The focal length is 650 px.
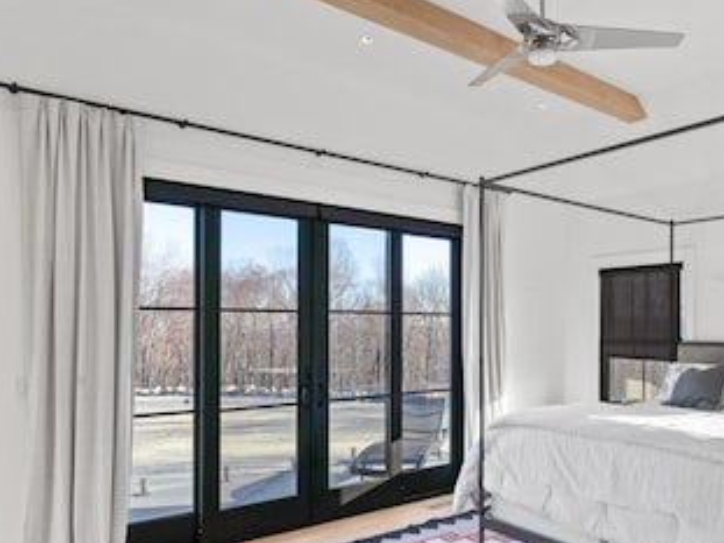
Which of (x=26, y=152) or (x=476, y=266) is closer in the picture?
(x=26, y=152)

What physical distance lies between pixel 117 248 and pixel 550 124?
3.05 meters

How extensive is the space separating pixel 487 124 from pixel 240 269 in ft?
6.74

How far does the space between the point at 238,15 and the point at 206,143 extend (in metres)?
0.87

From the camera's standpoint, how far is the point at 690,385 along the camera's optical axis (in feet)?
13.3

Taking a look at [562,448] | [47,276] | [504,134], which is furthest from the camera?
[504,134]

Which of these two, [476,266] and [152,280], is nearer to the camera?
[152,280]

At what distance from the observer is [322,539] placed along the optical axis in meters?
4.15

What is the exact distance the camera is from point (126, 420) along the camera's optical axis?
12.4 feet

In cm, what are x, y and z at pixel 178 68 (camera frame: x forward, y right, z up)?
(391, -92, 106)

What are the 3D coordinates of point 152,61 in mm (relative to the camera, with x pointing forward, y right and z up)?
(3841, -1026, 1067)

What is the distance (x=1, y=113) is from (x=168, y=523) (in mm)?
2321

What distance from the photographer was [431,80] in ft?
13.9

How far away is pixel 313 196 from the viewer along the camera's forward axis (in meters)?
4.59

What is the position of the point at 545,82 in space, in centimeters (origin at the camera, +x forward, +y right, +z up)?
(396, 114, 115)

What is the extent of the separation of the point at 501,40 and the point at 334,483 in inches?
121

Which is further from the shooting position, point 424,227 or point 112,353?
point 424,227

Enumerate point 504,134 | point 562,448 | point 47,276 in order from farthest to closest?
1. point 504,134
2. point 47,276
3. point 562,448

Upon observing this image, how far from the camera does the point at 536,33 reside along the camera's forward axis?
2.60 meters

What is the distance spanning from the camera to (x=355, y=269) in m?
4.82

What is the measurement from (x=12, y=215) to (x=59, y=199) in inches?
8.8

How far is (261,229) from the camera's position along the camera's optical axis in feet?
14.6

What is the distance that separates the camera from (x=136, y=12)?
11.8ft
